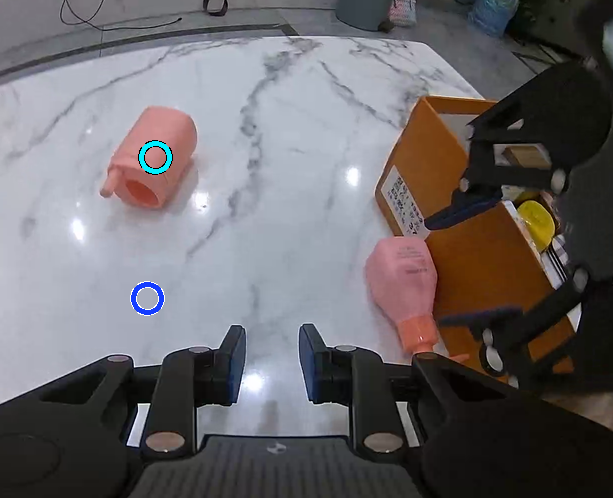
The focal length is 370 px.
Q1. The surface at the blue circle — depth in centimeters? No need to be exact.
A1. 25

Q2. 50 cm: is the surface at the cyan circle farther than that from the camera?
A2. No

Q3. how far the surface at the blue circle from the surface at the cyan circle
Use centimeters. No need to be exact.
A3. 11

